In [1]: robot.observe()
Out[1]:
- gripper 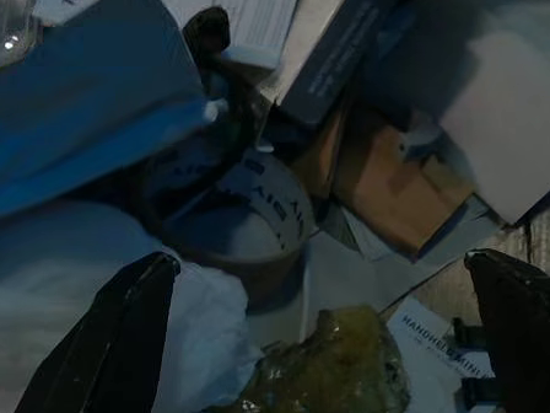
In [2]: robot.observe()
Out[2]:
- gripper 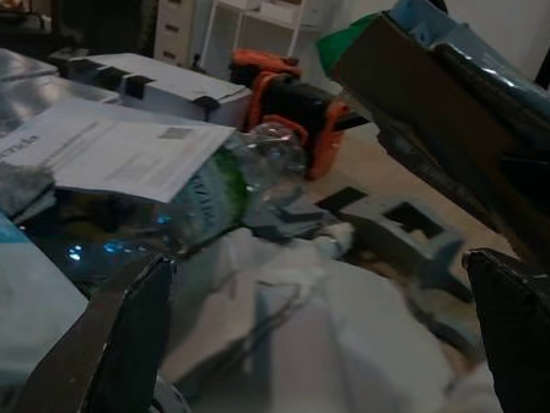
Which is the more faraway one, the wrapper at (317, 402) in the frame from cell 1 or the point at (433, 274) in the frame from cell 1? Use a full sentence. Given the wrapper at (317, 402) in the frame from cell 1 and the point at (433, 274) in the frame from cell 1, the farther one from the lens is the point at (433, 274) in the frame from cell 1.
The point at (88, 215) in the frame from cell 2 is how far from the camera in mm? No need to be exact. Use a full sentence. The range from the camera to the point at (88, 215) in the frame from cell 2 is 262 mm.
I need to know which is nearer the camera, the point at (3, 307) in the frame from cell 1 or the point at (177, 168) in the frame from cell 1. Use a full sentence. Of the point at (177, 168) in the frame from cell 1 and the point at (3, 307) in the frame from cell 1, the one nearer the lens is the point at (3, 307) in the frame from cell 1.
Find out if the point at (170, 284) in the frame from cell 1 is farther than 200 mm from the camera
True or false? false
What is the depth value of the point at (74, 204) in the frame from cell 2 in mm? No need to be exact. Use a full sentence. The distance between the camera and the point at (74, 204) in the frame from cell 2 comes out to 263 mm.
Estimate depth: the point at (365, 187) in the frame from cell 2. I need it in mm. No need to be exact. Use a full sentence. Measured from the camera, the point at (365, 187) in the frame from cell 2 is 537 mm away.
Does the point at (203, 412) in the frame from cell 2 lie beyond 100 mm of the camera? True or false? true
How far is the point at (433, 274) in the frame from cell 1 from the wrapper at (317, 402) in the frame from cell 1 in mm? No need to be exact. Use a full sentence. In the real scene, the point at (433, 274) in the frame from cell 1 and the wrapper at (317, 402) in the frame from cell 1 are separated by 81 mm, point to point.
